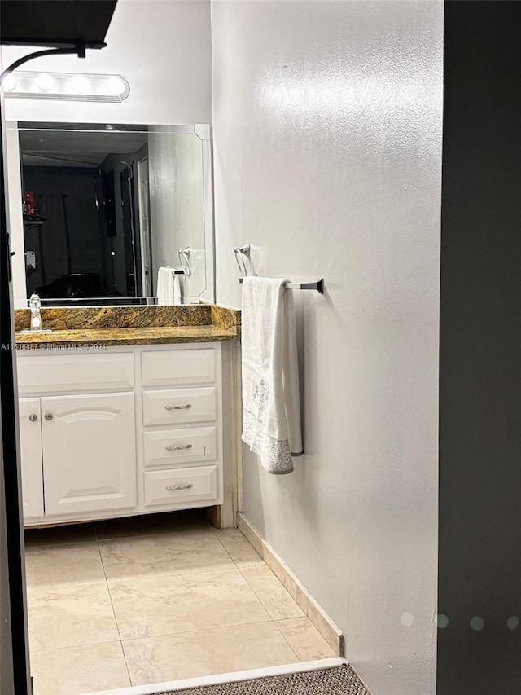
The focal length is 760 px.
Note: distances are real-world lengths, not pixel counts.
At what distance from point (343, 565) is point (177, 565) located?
97 centimetres

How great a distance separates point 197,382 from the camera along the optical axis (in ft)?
10.0

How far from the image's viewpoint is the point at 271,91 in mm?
2512

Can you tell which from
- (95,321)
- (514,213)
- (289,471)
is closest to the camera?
(514,213)

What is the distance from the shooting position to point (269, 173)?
8.45 ft

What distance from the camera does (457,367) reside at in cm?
146

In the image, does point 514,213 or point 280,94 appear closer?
point 514,213

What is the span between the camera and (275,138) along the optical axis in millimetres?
2484

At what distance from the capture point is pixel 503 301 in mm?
1479

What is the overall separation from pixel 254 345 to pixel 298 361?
239 millimetres

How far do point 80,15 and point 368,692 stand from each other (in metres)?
1.68

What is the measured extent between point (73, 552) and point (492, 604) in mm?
1884

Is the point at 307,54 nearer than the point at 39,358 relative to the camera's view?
Yes

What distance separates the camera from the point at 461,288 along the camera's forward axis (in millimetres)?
1439

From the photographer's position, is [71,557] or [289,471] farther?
[71,557]

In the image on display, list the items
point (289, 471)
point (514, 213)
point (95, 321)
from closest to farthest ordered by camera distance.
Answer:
point (514, 213) → point (289, 471) → point (95, 321)

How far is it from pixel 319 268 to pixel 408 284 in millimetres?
570

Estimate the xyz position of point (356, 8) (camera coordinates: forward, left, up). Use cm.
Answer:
(177, -22, 79)

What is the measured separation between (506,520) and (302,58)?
1.40m

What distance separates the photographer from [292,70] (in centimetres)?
229

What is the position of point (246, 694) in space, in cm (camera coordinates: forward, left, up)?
(192, 4, -87)

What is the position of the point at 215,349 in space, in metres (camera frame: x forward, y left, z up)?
(3.06, 0.18, -0.01)

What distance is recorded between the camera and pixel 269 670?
80.1 inches
